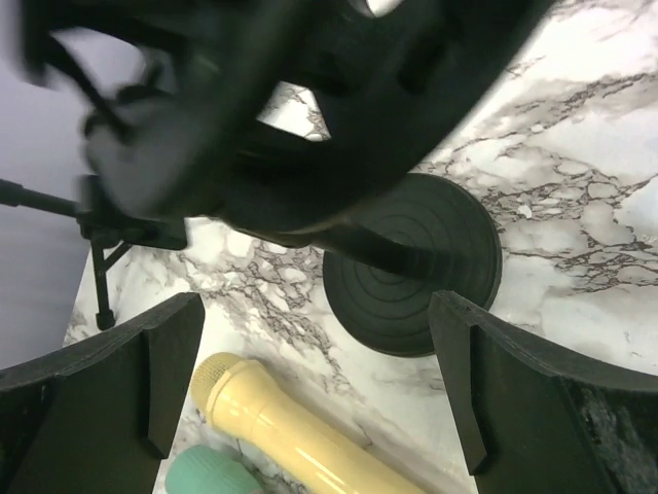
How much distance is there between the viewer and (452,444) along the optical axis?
0.213 meters

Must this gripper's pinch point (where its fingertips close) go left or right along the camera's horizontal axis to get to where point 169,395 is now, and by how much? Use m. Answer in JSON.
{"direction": "left", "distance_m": 0.042}

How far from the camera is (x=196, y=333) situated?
5.62 inches

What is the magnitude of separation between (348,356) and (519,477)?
0.590 ft

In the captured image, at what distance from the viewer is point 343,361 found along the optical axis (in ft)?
0.847

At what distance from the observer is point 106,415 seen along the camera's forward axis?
0.280 ft

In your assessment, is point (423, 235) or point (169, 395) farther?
point (423, 235)

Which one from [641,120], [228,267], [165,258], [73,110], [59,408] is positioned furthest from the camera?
[73,110]

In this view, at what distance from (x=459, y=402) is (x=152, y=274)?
1.142 feet

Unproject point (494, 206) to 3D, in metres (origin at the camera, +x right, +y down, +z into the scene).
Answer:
(0.091, -0.024, 0.226)

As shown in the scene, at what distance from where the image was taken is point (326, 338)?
269 millimetres

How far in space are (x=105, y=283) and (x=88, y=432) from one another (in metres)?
0.353

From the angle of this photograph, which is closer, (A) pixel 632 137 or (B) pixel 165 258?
(A) pixel 632 137

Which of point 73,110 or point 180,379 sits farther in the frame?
point 73,110

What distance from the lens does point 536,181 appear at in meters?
0.216

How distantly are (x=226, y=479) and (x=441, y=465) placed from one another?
0.134 meters

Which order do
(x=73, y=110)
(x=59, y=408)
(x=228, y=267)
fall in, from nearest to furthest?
(x=59, y=408) → (x=228, y=267) → (x=73, y=110)

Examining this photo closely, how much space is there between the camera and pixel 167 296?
372 mm

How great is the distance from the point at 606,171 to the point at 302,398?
8.69 inches

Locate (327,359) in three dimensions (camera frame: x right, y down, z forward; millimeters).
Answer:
(-3, 72, 265)

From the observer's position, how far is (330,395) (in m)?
0.259

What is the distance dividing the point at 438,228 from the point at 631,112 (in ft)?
0.358

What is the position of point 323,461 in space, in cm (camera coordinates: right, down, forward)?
(-0.5, 11.4, 21.6)

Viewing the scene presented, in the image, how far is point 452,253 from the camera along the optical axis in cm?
21.7

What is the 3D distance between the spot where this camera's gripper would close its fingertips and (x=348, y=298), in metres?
0.101

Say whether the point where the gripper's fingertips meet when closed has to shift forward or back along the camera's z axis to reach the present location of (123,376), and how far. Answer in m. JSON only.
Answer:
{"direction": "back", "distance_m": 0.056}

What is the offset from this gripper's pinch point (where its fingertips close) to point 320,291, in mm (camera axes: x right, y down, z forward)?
(-2, 10, 130)
